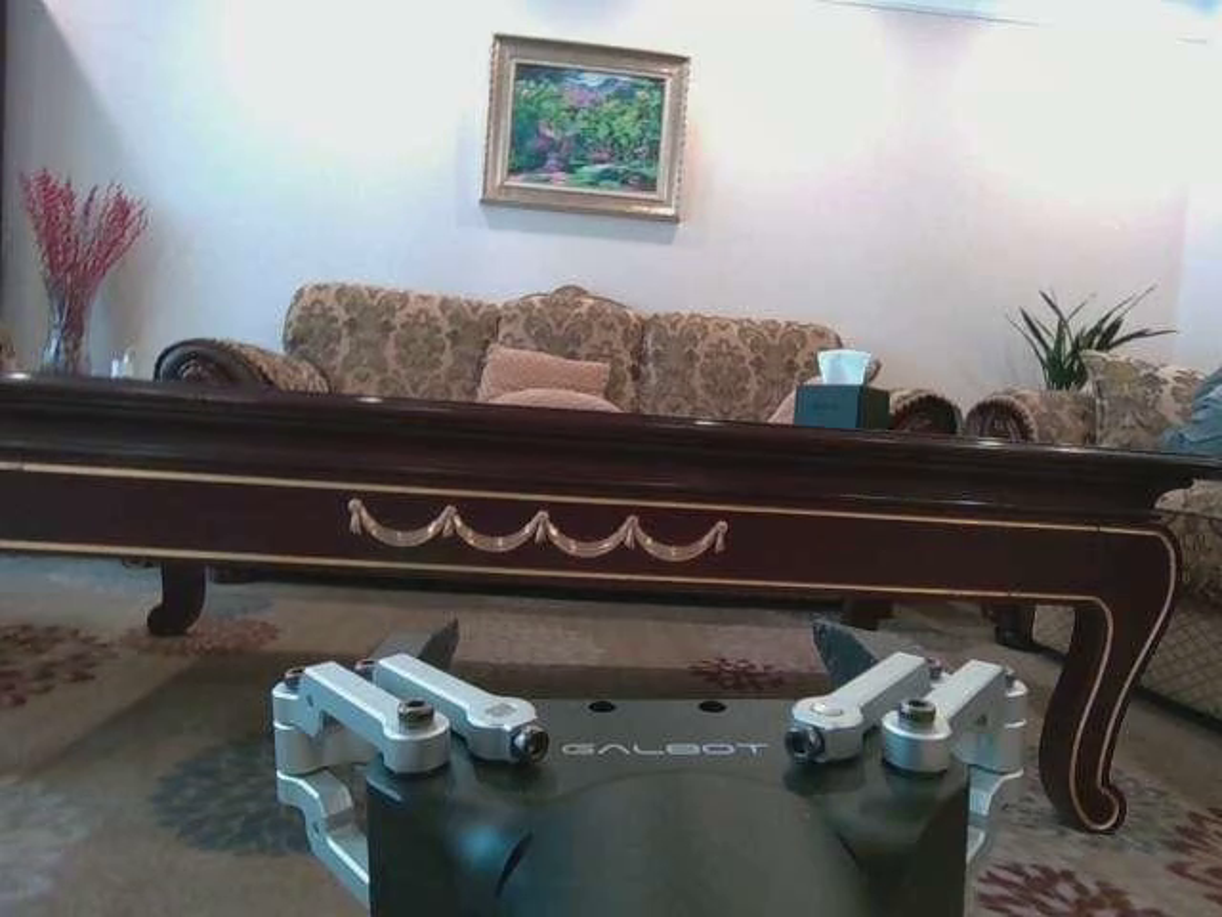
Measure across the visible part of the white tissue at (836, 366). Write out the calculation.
True span ≈ 8.1 cm
Edges: (820, 366), (867, 366)
Span in the image = 867 − 820 = 47 px
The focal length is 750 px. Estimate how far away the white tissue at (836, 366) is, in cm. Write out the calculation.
Depth = focal length × true span ÷ span in the image = 750 × 8.1 ÷ 47 = 129.3 cm
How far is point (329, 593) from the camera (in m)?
2.026
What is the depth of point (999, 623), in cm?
196.8
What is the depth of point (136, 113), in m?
2.869
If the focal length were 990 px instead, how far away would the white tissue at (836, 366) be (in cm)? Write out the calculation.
Depth = focal length × true span ÷ span in the image = 990 × 8.1 ÷ 47 = 170.6 cm
